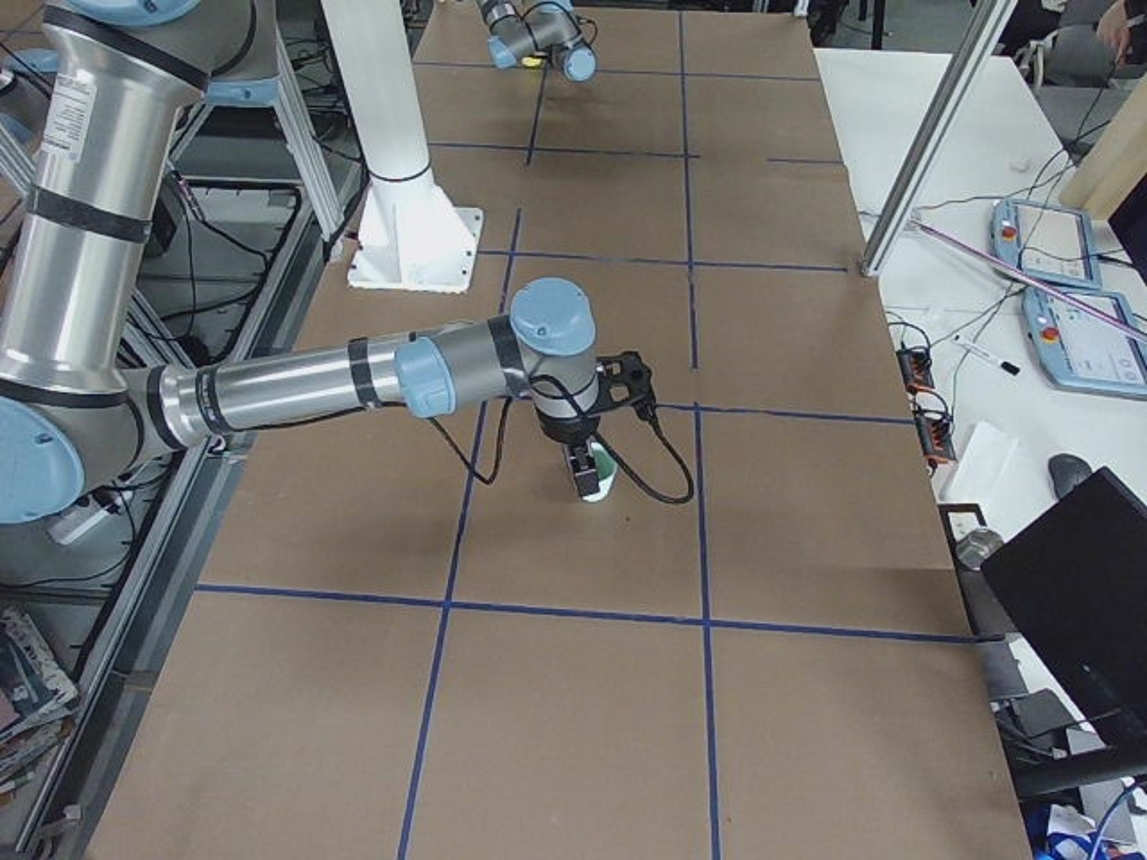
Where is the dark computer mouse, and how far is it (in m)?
(1065, 470), 1.250 m
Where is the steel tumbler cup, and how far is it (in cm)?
(975, 547), 108.4 cm
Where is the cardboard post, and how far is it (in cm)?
(1113, 163), 160.1 cm
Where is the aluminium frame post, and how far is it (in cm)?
(941, 133), 115.1 cm
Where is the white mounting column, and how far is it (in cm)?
(407, 233), 135.9 cm
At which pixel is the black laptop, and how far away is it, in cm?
(1076, 579), 82.6 cm
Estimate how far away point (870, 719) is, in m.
0.927
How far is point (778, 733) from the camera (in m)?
0.917
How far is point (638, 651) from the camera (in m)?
0.981
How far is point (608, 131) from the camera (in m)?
1.768
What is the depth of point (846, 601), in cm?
102.8
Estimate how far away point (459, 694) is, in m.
0.947
